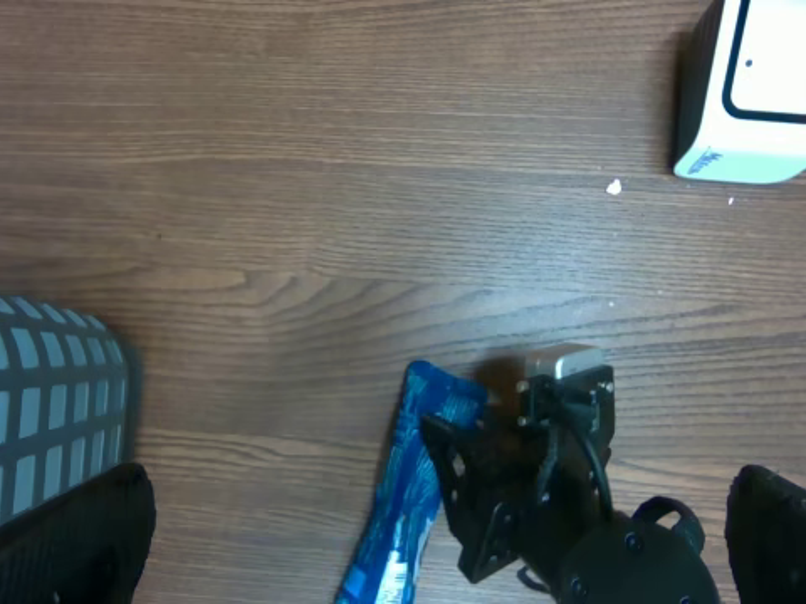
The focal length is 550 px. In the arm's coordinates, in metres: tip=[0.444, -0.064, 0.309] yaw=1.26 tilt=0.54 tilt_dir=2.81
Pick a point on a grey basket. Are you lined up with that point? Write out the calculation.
Grey basket: pixel (14, 369)
Spot straight below the gripper: (425, 386)
Gap right in the picture ≈ -0.195 m
Gap up in the picture ≈ 0.015 m
Picture right, in the arm's axes = (cos(yaw), sin(yaw)) = (cos(1.26), sin(1.26)) = (0.306, 0.952)
Picture up, in the arm's axes = (-sin(yaw), cos(yaw)) = (-0.952, 0.306)
Move = gap right × picture right + gap up × picture up = -0.195 × (0.306, 0.952) + 0.015 × (-0.952, 0.306) = (-0.074, -0.181) m
Target = tip + move = (0.444, -0.064) + (-0.074, -0.181) = (0.370, -0.245) m
Distance to move = √((-0.074)² + (-0.181)²) = 0.196 m
Lined up (within 0.02 m)? 0.196 ≥ 0.02, so no
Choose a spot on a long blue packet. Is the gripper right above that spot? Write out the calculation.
Long blue packet: pixel (442, 395)
Spot straight below the gripper: (425, 386)
Gap right in the picture ≈ 0.013 m
Gap up in the picture ≈ -0.004 m
Picture right, in the arm's axes = (cos(yaw), sin(yaw)) = (cos(1.26), sin(1.26)) = (0.306, 0.952)
Picture up, in the arm's axes = (-sin(yaw), cos(yaw)) = (-0.952, 0.306)
Move = gap right × picture right + gap up × picture up = 0.013 × (0.306, 0.952) + (-0.004) × (-0.952, 0.306) = (0.008, 0.011) m
Target = tip + move = (0.444, -0.064) + (0.008, 0.011) = (0.452, -0.053) m
Distance to move = √(0.008² + 0.011²) = 0.014 m
Lined up (within 0.02 m)? 0.014 < 0.02, so yes
